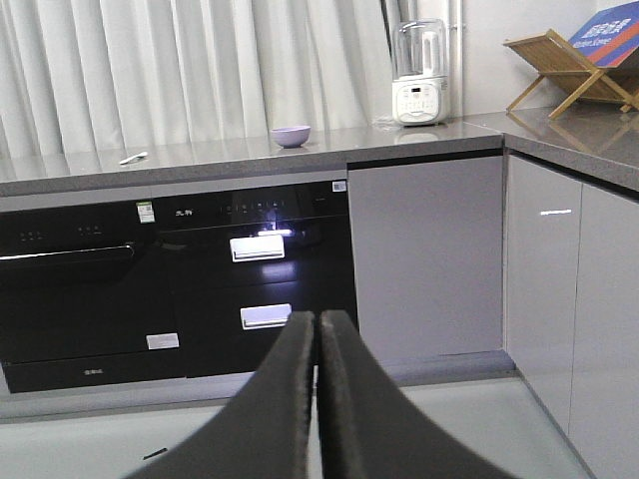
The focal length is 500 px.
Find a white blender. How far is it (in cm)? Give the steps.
Position in the image: (419, 75)
Opposite edges: (417, 20), (422, 124)
Apparent size = √((422 − 417)² + (124 − 20)²) = 104 px
Physical size ≈ 34.6 cm
Depth = focal length × physical size / apparent size = 500 × 34.6 / 104 = 166.3 cm
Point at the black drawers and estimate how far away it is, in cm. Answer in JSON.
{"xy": [260, 279], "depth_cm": 151.0}
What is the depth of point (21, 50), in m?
1.918
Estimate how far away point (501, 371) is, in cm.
164.8
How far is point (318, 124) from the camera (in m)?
1.955
